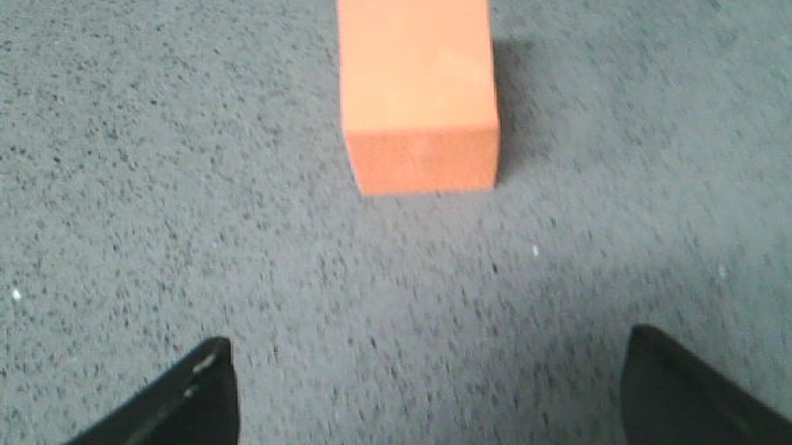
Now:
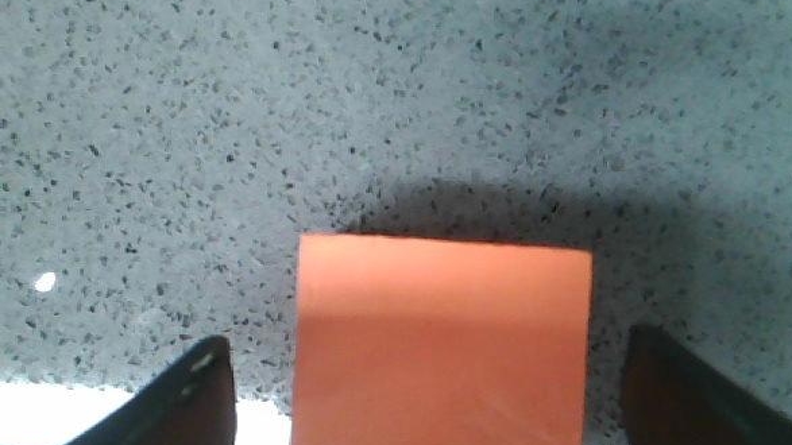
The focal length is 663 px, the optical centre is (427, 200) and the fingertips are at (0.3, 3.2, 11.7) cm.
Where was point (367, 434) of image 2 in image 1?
[382, 76]
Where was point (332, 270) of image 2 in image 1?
[356, 9]
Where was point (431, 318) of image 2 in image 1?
[409, 23]
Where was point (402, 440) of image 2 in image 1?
[400, 76]
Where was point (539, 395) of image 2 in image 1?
[467, 49]
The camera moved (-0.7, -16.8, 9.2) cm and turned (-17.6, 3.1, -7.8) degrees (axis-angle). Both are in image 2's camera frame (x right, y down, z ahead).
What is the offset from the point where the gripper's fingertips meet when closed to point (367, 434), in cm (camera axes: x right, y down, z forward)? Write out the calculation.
Match in image 1: (382, 76)
Lens distortion: small
With the camera's turn undone = (382, 76) rotated by (17.6, -3.1, 7.8) degrees = (373, -165)
Disparity in y = -165 - 434 = -599 px
Pixels from centre = -165 - 200 = -365 px
Depth = (focal length * move down - pixels from centre * move ahead) / disparity = (663 * (-16.8) - (-365) * 9.2) / (-599) = (-11138.4 - (-3358)) / (-599) = -7780.4 / (-599) = 13.0 cm
Right of the camera = (x - centre x) * depth / focal length = (367 - 427) * 13.0 / 663 = -1.2 cm
Down from the camera = (y - centre y) * depth / focal length = (434 - 200) * 13.0 / 663 = 4.6 cm
From the fingertips = (right, down, depth) - fingertips = (-1.2, 4.6, 13.0) - (0.3, 3.2, 11.7) = (-1.5, 1.4, 1.3) cm
If I closed now, would that point be between the fingertips? maybe
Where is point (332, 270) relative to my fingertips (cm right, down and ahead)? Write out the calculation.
Match in image 1: (356, 9)
Lens distortion: small
With the camera's turn undone = (356, 9) rotated by (17.6, -3.1, 7.8) degrees = (352, -256)
Disparity in y = -256 - 270 = -526 px
Pixels from centre = -256 - 200 = -456 px
Depth = (focal length * move down - pixels from centre * move ahead) / disparity = (663 * (-16.8) - (-456) * 9.2) / (-526) = (-11138.4 - (-4195.2)) / (-526) = -6943.2 / (-526) = 13.2 cm
Right of the camera = (x - centre x) * depth / focal length = (332 - 427) * 13.2 / 663 = -1.9 cm
Down from the camera = (y - centre y) * depth / focal length = (270 - 200) * 13.2 / 663 = 1.4 cm
From the fingertips = (right, down, depth) - fingertips = (-1.9, 1.4, 13.2) - (0.3, 3.2, 11.7) = (-2.2, -1.8, 1.5) cm
If I closed now, would that point be between the fingertips? no
